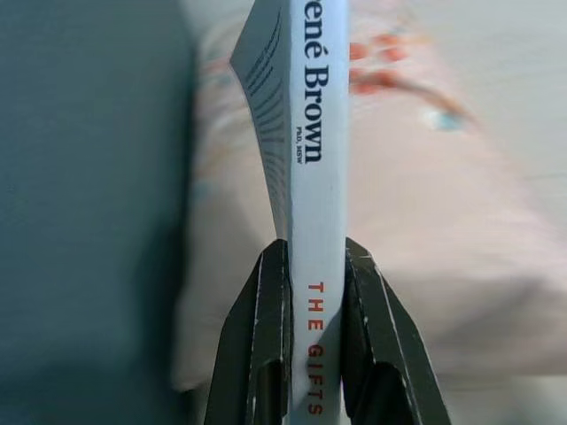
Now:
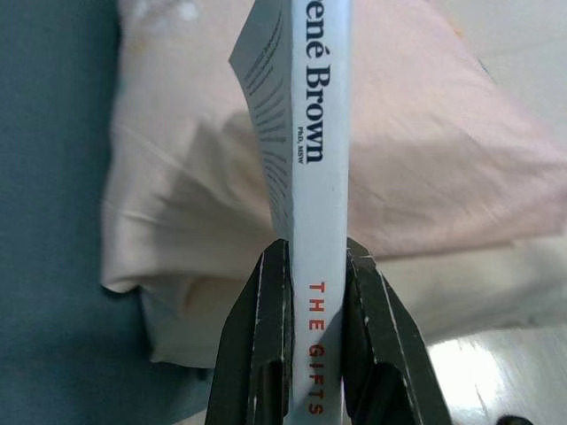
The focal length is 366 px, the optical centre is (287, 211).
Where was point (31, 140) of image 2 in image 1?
[124, 232]
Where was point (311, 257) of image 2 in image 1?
moved
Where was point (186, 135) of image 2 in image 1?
hidden
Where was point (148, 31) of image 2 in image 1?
[236, 141]
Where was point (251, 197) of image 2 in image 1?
hidden
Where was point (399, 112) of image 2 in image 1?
[474, 248]
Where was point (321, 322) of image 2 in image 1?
moved
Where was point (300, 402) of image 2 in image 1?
moved
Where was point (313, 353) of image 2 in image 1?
moved
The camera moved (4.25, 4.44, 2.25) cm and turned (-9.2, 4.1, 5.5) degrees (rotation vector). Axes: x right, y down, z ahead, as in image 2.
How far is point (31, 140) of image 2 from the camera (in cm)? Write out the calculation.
In image 1: (124, 232)
Lens distortion: small
Corrected for the turn = (124, 232) rotated by (9.2, -4.1, -5.5) degrees = (92, 190)
Disparity in x = 92 - 31 = 61 px
Pixels from centre = 92 - 287 = -195 px
Depth = (focal length · move right - pixels from centre · move ahead) / disparity = (366 · 4.25 - (-195) · 2.25) / 61 = (1555.5 - (-438.75)) / 61 = 1994.25 / 61 = 32.7 cm
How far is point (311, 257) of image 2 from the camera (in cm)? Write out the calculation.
In image 1: it moved, so can't triangulate
Depth ≈ 7.7 cm
